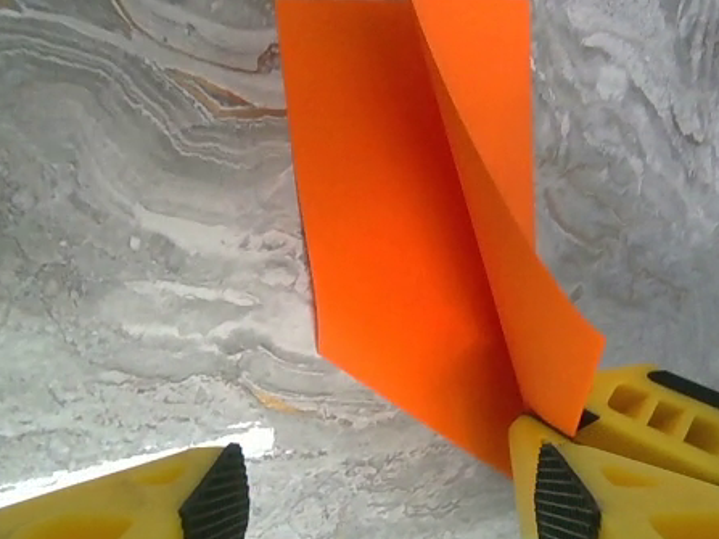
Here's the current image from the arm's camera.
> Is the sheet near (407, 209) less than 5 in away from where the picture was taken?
no
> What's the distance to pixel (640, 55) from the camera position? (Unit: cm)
From the lens, pixel (640, 55) is about 26.5 cm away.
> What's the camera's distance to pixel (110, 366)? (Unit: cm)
The camera is separated from pixel (110, 366) by 14.4 cm.
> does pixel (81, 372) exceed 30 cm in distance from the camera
no
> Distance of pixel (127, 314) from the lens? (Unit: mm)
The distance between the lens and pixel (127, 314) is 145 mm.
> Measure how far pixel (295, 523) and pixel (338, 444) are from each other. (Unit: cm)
Measured in 3D, the distance from pixel (295, 523) to pixel (338, 444) is 2.5 cm.
